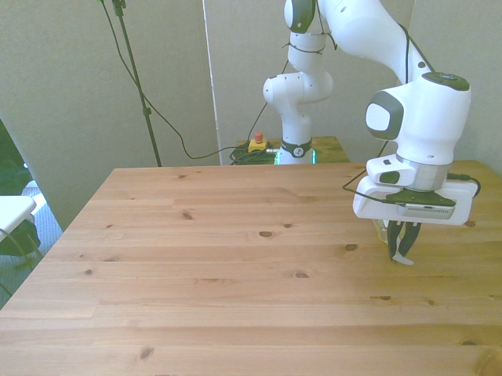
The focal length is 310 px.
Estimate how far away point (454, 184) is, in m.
0.536
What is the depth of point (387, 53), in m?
0.644
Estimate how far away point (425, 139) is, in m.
0.480
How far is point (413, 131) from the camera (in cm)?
48.9
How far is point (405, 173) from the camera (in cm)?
50.8
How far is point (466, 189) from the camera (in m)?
0.524
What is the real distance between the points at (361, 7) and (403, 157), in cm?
31.9
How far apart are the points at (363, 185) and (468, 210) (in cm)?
18.4
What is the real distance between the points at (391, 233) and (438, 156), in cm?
17.3
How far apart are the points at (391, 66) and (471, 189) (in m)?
0.305
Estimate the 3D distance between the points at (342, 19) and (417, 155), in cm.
32.9
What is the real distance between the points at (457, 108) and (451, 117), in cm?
1.4
